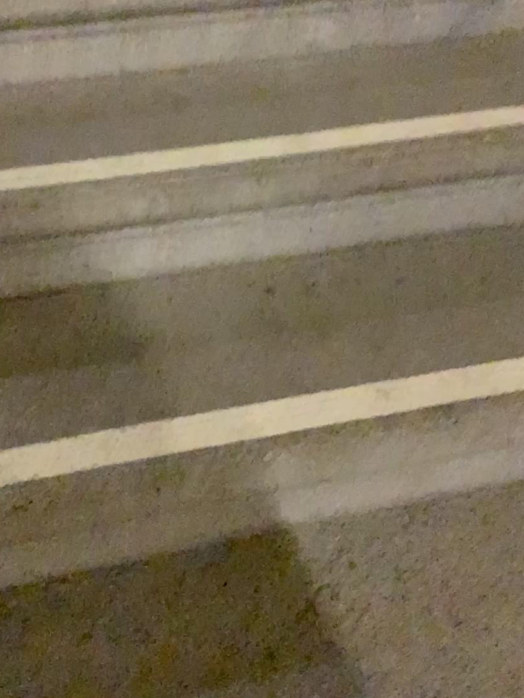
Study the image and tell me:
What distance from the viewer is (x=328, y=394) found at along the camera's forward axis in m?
1.06

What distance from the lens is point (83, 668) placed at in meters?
0.99

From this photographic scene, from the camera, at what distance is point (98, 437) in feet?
3.31

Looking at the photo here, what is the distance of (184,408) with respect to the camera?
3.46 feet

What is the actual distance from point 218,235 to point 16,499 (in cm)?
46

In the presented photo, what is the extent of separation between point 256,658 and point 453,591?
8.4 inches

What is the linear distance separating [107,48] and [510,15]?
605 mm

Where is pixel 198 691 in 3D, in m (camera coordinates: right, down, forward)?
(-0.06, 0.31, 0.98)

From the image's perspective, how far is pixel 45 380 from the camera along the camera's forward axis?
3.56ft

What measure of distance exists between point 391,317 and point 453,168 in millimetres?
231

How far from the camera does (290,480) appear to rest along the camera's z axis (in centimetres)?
105

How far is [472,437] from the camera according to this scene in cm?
112

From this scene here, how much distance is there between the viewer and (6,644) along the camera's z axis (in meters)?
1.00

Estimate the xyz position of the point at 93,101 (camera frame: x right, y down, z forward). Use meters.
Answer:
(-0.22, -0.33, 1.31)

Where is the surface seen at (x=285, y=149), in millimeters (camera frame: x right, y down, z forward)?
(28, -237, 1201)

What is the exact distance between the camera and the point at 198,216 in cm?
126
